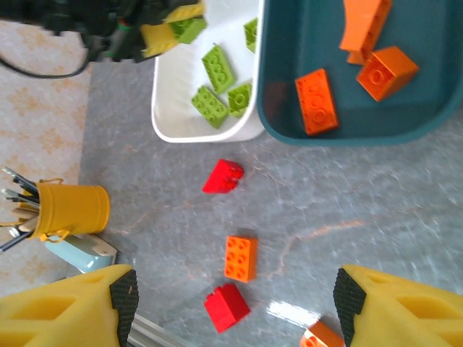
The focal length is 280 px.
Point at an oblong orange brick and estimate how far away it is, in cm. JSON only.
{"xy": [316, 101], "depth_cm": 29.8}
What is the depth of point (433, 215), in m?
0.239
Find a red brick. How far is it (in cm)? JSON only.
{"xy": [226, 307], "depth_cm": 31.5}
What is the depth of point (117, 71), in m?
0.556
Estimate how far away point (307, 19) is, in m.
0.322
